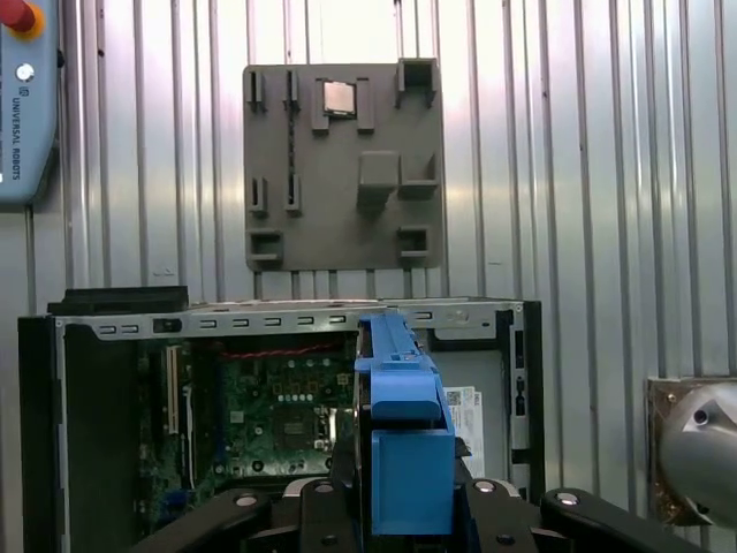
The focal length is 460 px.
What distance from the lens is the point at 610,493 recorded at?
49.6cm

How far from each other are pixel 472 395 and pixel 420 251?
0.535 feet

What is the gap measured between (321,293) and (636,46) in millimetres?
443

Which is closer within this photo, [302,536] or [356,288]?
[302,536]

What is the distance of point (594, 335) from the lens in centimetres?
49.7

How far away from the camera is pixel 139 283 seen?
0.48 meters

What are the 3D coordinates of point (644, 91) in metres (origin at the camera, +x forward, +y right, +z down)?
(0.502, 0.309, -0.211)

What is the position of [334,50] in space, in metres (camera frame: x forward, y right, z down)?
(0.491, -0.034, -0.250)

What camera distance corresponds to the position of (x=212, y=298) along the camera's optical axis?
1.590ft

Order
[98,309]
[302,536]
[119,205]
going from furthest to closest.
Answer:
[119,205]
[98,309]
[302,536]

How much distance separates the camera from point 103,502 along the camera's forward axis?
0.37m

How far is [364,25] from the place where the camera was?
1.615ft

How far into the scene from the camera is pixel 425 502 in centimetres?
11.6

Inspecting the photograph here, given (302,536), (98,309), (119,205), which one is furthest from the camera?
(119,205)

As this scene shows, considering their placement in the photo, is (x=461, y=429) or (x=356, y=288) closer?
(x=461, y=429)

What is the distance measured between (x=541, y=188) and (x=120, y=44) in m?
0.48

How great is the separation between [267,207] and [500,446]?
1.043ft

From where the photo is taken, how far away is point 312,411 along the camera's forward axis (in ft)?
1.53

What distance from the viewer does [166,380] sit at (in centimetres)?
45.7

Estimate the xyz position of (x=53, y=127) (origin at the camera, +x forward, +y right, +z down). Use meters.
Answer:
(0.449, -0.310, -0.153)

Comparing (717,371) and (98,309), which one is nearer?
(98,309)

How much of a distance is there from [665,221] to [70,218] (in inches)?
25.44

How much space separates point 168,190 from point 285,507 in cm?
44.4
